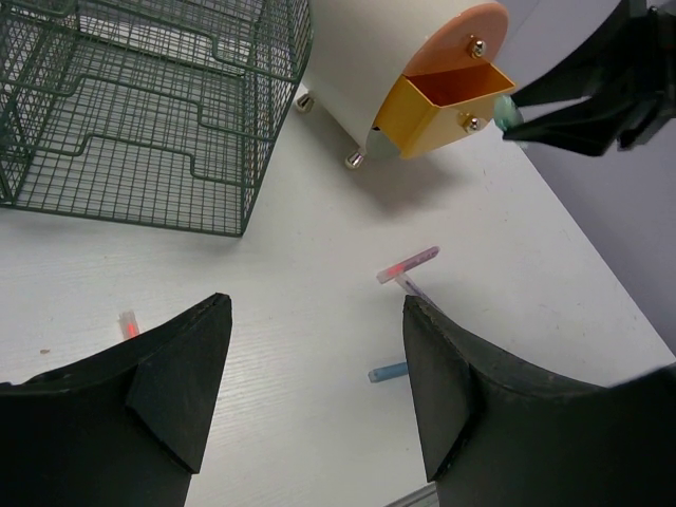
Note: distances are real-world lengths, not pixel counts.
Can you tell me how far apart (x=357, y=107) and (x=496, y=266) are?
315 mm

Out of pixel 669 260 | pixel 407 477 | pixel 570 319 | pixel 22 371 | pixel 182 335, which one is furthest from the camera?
pixel 669 260

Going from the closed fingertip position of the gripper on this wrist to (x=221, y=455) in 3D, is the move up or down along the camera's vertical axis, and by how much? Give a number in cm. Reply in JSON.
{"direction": "down", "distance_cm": 15.2}

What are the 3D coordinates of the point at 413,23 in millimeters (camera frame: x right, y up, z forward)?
(90, 251, 441)

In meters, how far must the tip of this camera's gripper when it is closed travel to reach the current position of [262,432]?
0.270

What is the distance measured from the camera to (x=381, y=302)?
504 millimetres

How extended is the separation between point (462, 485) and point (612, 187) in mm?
875

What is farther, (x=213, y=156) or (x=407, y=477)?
(x=213, y=156)

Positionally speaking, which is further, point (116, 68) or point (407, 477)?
point (116, 68)

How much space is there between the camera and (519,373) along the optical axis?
0.077 metres

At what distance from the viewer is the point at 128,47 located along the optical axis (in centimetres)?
57.2

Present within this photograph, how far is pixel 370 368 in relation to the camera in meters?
0.449

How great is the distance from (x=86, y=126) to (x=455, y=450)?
537 millimetres

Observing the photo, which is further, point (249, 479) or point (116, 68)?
point (116, 68)

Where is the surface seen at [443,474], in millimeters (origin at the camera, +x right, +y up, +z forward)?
(26, -50, 96)

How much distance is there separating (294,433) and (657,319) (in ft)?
2.341

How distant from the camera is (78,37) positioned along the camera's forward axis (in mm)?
549

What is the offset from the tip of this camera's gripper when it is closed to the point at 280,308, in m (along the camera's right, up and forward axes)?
(-0.048, -0.038, 0.297)

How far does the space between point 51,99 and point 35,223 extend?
177 mm

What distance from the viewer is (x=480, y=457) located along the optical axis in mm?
73

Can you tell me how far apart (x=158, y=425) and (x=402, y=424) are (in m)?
0.384

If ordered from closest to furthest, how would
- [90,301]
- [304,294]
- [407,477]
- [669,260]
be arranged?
[90,301] < [407,477] < [304,294] < [669,260]

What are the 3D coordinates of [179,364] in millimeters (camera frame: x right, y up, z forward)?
(-36, -26, 99)

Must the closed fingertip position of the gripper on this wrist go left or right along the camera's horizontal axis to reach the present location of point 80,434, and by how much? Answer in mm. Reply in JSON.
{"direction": "left", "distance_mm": 32}

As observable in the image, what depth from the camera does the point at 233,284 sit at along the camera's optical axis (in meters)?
0.442

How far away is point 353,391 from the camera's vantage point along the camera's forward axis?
0.427 metres

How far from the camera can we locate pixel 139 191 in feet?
1.505
